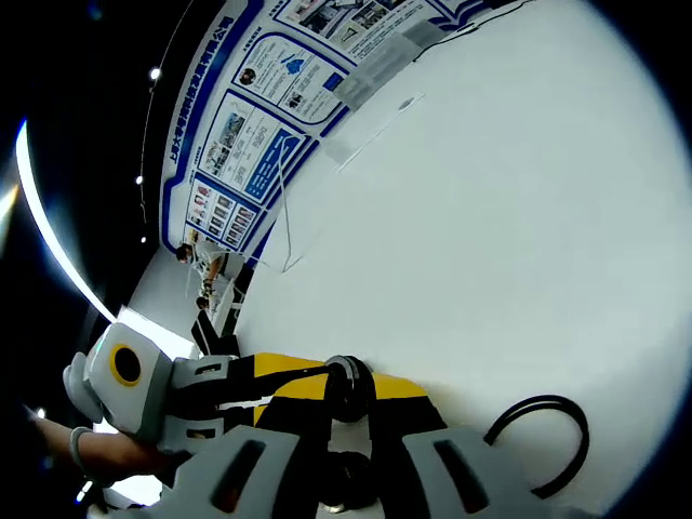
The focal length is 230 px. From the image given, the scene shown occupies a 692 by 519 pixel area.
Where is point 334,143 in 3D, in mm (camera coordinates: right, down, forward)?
(-31, -250, 410)

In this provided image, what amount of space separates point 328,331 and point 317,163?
0.758 meters

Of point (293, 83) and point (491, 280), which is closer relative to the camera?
point (491, 280)

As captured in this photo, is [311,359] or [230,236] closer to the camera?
[311,359]

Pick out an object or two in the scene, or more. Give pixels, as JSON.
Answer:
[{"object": "black rubber ring", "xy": [348, 378]}]

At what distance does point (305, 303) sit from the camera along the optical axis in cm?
26.4

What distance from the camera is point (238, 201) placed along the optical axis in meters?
2.646

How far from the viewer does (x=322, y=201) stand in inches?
16.93

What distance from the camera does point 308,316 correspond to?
9.50 inches

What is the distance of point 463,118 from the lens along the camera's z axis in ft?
0.575

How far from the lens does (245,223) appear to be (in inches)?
115.81

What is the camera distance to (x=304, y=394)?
83 mm

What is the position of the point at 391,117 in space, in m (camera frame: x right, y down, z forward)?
(0.079, -0.284, 0.359)

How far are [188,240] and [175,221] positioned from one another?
0.464 m

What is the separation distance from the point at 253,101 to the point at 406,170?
2267mm

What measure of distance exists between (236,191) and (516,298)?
119.11 inches

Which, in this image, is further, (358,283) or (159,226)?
(159,226)

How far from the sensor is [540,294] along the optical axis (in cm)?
7.3
